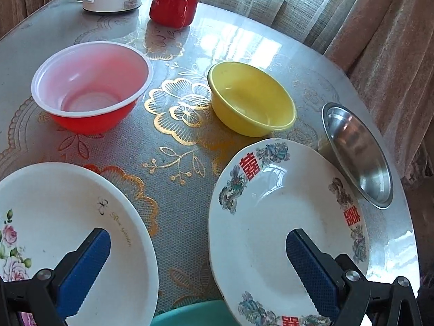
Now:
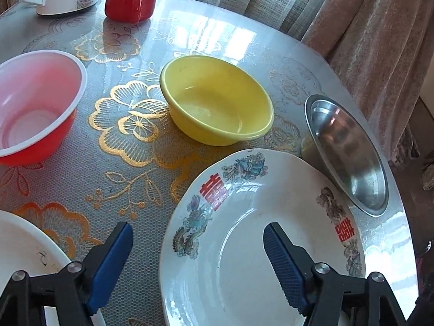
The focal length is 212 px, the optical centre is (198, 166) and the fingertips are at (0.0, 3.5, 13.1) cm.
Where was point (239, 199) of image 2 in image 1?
[267, 176]
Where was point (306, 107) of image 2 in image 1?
[323, 113]
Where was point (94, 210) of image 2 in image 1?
[148, 174]
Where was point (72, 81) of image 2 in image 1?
[137, 70]
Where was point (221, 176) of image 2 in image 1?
[255, 155]
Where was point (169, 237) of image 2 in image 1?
[216, 193]
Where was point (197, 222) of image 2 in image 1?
[237, 186]
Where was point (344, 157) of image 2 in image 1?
[356, 160]
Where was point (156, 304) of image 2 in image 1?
[194, 256]
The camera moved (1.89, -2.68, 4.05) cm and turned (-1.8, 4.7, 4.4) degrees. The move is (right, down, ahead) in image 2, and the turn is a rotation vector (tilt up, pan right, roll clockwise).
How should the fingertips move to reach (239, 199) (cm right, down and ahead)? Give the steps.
In image 1: (267, 176)
Lens distortion: small
With the camera's turn undone = (267, 176) rotated by (1.8, -4.7, -4.4) degrees = (248, 165)
Shift in y = 165 − 199 = -34 px
Pixels from centre = 165 − 166 = -1 px
Depth = (focal length × move down − pixels from centre × move ahead) / shift = (212 × (-2.68) − (-1) × 4.05) / (-34) = (-568.16 − (-4.05)) / (-34) = -564.11 / (-34) = 16.6 cm
Right of the camera = (x − centre x) × depth / focal length = (239 − 198) × 16.6 / 212 = 3.2 cm
Down from the camera = (y − centre y) × depth / focal length = (199 − 166) × 16.6 / 212 = 2.6 cm
From the fingertips = (right, down, depth) − fingertips = (3.2, 2.6, 16.6) − (0.0, 3.5, 13.1) = (3.2, -0.9, 3.5) cm
Between the fingers? no
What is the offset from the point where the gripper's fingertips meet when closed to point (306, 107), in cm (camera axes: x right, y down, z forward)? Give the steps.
In image 1: (323, 113)
Lens distortion: too large to triangulate
Estimated depth ≈ 20.9 cm
Right of the camera ≈ 12.1 cm
Down from the camera ≈ -6.7 cm
From the fingertips = (right, down, depth) − fingertips = (12.1, -6.7, 20.9) − (0.0, 3.5, 13.1) = (12.1, -10.2, 7.8) cm
Between the fingers? no
